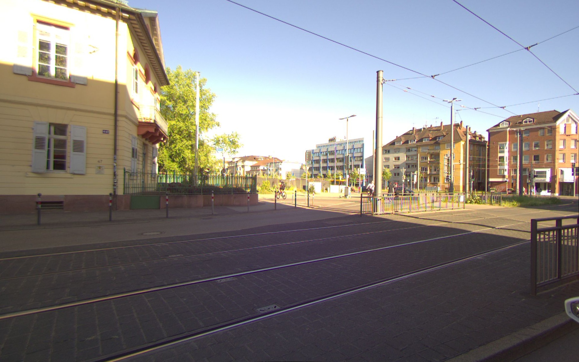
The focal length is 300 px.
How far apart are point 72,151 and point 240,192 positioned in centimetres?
887

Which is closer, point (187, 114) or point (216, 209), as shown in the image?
point (216, 209)

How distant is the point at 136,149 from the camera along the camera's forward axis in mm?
16587

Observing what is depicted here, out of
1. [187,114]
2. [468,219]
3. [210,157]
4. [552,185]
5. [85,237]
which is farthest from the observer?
[552,185]

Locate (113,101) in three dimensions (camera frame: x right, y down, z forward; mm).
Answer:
(-8218, -3627, 13727)

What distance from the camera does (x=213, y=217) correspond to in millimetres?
11578

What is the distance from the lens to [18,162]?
1200cm

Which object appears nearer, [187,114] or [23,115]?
[23,115]

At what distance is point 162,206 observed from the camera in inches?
590

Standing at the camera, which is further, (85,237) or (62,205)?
(62,205)

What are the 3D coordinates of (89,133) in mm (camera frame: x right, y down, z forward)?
(-9033, -2127, 13251)

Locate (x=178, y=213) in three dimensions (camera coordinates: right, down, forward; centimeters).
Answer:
(-482, 125, 1263)

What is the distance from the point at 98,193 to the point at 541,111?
9854 centimetres

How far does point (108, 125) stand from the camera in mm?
13630

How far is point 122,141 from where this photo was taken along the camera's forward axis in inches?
553

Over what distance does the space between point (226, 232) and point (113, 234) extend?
118 inches

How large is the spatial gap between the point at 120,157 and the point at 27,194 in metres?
3.65

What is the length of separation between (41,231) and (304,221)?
25.1 ft

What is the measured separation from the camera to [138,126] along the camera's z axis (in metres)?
16.3

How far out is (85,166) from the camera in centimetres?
1320

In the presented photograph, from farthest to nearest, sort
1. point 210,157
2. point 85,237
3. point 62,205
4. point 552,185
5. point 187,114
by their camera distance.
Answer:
point 552,185 → point 210,157 → point 187,114 → point 62,205 → point 85,237

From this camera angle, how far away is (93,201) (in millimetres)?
13328

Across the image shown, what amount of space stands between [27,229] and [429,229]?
1179 cm
